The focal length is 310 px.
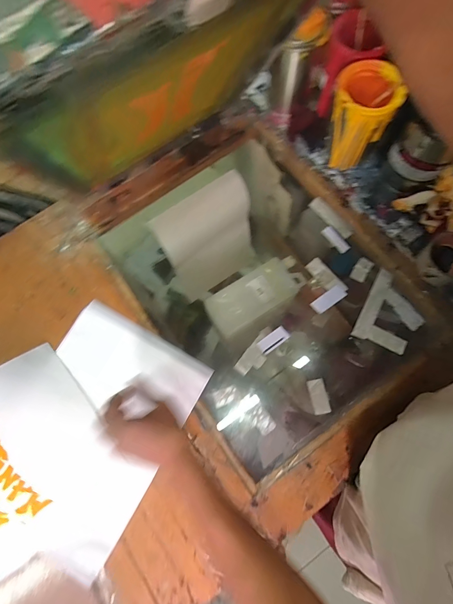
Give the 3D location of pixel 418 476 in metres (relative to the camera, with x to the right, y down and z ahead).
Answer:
(0.176, 0.160, 0.286)

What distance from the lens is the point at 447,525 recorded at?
233 mm

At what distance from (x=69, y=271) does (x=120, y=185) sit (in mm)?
203

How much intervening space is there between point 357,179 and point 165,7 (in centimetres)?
53.3

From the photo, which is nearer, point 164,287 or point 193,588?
point 193,588

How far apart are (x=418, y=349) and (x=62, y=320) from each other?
648mm

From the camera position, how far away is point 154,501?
0.505 m

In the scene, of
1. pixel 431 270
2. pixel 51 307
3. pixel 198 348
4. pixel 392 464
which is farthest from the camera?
pixel 198 348

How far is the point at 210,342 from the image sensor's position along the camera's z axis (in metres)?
1.105

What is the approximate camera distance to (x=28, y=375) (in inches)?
21.00

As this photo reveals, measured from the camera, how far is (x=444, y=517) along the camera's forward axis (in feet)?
0.784

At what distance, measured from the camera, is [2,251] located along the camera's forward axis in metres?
0.623

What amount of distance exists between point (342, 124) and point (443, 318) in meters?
0.382

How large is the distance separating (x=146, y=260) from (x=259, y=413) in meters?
0.825

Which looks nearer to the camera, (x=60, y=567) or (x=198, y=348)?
(x=60, y=567)

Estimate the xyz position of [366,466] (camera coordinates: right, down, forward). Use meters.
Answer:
(0.168, 0.197, 0.373)

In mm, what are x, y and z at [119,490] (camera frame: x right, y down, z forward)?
(-176, 308, 510)

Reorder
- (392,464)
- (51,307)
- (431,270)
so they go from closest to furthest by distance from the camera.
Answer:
(392,464), (431,270), (51,307)

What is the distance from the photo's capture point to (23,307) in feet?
1.939

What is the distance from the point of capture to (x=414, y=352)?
54.4cm

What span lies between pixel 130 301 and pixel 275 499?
0.419m

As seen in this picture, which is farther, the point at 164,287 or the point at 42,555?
the point at 164,287

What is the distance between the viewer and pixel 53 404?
20.86 inches
